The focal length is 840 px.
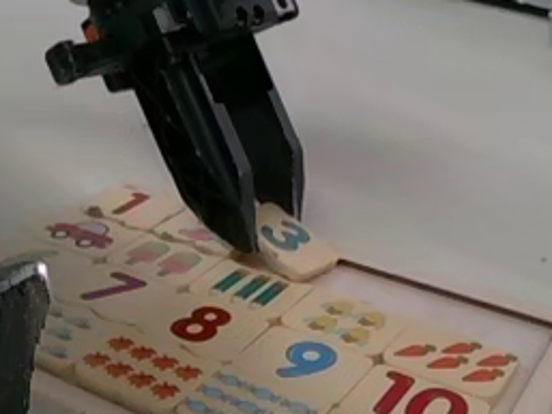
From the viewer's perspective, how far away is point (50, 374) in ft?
0.785

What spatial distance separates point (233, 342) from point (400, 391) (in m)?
0.053

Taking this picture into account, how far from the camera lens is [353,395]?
232 millimetres

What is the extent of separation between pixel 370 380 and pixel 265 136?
0.115 m

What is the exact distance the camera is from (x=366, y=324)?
26.7 cm

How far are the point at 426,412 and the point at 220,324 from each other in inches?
2.80

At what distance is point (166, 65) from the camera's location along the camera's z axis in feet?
0.910

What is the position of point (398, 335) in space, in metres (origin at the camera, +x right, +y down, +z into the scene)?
(0.038, 0.041, 0.262)

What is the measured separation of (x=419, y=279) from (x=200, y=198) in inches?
3.26

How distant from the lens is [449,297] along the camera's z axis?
29.0 centimetres

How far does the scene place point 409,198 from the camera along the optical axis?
364mm

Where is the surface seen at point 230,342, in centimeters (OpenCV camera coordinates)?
(-1.4, 4.1, 25.4)

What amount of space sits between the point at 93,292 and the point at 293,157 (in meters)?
0.092

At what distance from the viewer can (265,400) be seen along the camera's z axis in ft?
0.753

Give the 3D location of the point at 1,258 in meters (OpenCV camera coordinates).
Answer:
(-0.100, 0.019, 0.298)

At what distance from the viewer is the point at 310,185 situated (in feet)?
1.224

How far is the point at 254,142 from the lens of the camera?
1.057 ft
